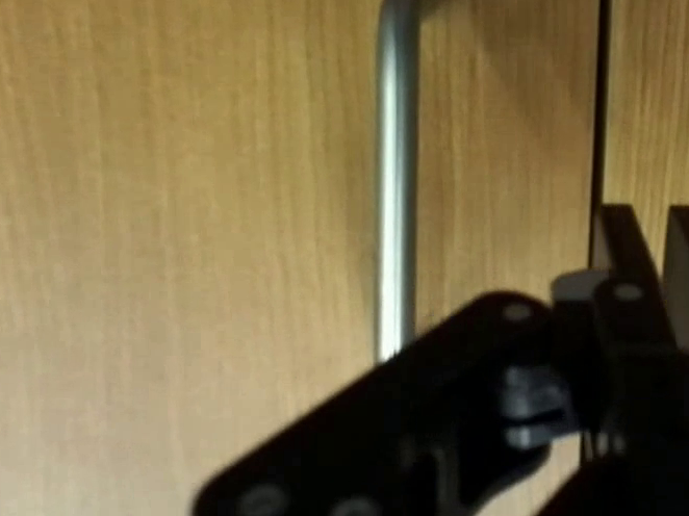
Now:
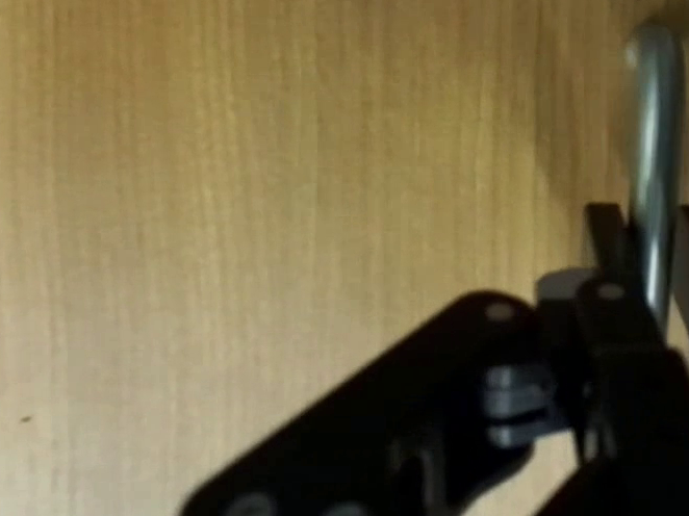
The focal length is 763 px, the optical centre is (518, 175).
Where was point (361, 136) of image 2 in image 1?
[142, 103]
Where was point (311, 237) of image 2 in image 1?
[100, 201]
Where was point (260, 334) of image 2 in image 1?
[56, 296]
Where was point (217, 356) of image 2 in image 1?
[14, 320]
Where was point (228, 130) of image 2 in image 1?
[7, 102]
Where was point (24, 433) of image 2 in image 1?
out of view
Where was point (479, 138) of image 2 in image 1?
[256, 101]
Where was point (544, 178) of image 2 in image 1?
[321, 135]
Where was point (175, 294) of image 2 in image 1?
out of view
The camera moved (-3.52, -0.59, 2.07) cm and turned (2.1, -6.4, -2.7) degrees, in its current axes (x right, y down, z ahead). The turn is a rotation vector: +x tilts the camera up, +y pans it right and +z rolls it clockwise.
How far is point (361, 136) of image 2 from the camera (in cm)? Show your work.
Match in image 1: (142, 103)
Lens distortion: small
Without the rotation = (142, 103) rotated by (-2.1, 6.4, 2.7) degrees = (247, 119)
Disparity in x = 247 - 361 = -114 px
Pixels from centre = 247 - 518 = -271 px
Depth = (focal length * move right - pixels from centre * move ahead) / disparity = (763 * (-3.52) - (-271) * 2.07) / (-114) = (-2685.76 - (-560.97)) / (-114) = -2124.79 / (-114) = 18.6 cm
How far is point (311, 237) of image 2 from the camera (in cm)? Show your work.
Match in image 1: (100, 201)
Lens distortion: small
Without the rotation = (100, 201) rotated by (-2.1, 6.4, 2.7) degrees = (203, 210)
Disparity in x = 203 - 311 = -108 px
Pixels from centre = 203 - 518 = -315 px
Depth = (focal length * move right - pixels from centre * move ahead) / disparity = (763 * (-3.52) - (-315) * 2.07) / (-108) = (-2685.76 - (-652.05)) / (-108) = -2033.71 / (-108) = 18.8 cm
